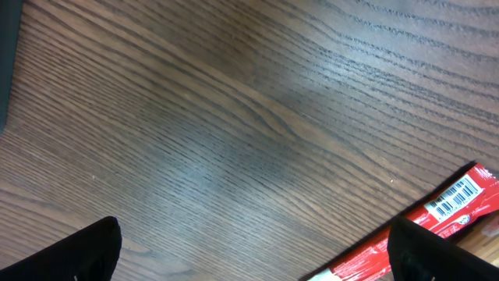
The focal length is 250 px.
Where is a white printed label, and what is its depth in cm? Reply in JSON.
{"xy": [460, 194], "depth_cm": 16.4}
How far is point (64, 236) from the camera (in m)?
0.217
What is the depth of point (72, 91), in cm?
16.9
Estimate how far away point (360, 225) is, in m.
0.188
